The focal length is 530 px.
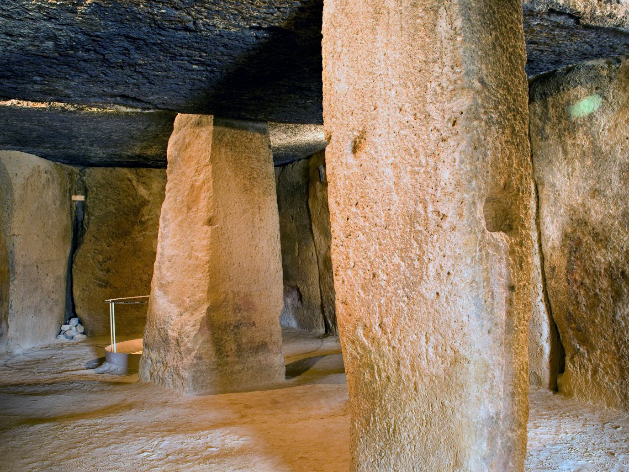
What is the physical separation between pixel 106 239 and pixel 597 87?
5112 mm

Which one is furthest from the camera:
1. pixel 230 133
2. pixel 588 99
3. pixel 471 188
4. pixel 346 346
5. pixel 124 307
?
pixel 124 307

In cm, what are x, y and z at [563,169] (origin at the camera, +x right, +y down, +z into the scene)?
(135, -36, 286)

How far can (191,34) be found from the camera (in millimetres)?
2147

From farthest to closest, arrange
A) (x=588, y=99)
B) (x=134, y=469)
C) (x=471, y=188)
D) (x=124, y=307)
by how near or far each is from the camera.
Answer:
1. (x=124, y=307)
2. (x=588, y=99)
3. (x=134, y=469)
4. (x=471, y=188)

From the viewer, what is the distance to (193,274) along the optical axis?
335cm

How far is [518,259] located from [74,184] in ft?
18.7

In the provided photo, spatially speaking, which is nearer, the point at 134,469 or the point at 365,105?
the point at 365,105

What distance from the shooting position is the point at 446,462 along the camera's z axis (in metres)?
1.36

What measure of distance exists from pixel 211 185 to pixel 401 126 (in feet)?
6.84

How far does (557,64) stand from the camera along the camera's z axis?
2.67m

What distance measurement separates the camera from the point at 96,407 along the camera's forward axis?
3.07 meters

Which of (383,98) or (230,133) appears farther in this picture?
(230,133)

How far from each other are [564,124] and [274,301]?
206 centimetres

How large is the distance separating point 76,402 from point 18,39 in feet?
6.88

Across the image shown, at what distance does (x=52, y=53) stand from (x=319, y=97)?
4.50 feet

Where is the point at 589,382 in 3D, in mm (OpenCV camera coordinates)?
(1460, 775, 2795)

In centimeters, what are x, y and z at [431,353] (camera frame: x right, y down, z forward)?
(31, 31, 139)

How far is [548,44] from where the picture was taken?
230cm

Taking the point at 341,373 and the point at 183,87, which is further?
the point at 341,373

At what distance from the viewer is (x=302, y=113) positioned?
338cm

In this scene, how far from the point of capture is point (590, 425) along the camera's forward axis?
2.52 metres

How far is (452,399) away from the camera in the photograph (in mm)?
1349
